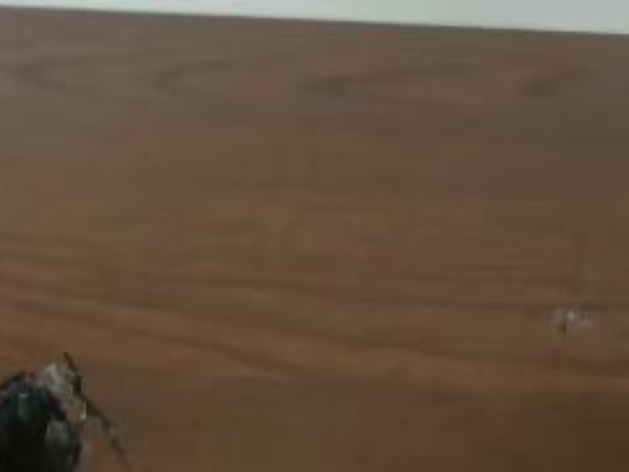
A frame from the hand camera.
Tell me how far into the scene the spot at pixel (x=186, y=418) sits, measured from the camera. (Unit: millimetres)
331

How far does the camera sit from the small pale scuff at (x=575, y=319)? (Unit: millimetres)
348

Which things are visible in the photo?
The photo shows a brown wood-grained surface with a small pale mark, a ragged dark object at the lower left, and a pale strip along the top.

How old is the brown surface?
Its age cannot be determined.

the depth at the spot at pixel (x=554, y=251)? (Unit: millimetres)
384

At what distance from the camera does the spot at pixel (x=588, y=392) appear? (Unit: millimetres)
316

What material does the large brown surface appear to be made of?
It appears to be made of wood or a wood-effect laminate.

